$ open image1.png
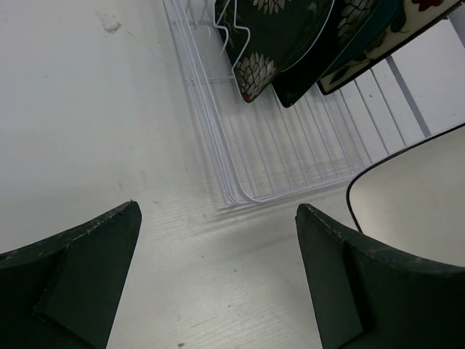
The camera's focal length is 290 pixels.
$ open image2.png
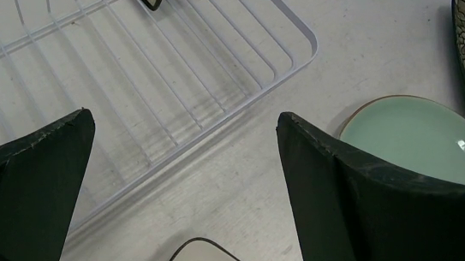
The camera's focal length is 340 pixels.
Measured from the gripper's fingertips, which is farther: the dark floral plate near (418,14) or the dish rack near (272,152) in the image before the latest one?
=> the dark floral plate
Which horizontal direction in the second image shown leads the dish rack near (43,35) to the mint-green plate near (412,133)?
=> right
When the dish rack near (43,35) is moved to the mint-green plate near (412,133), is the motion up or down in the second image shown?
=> down
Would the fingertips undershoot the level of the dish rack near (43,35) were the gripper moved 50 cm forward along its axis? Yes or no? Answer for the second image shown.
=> no
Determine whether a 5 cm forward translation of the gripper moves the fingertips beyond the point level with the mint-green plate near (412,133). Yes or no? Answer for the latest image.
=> no
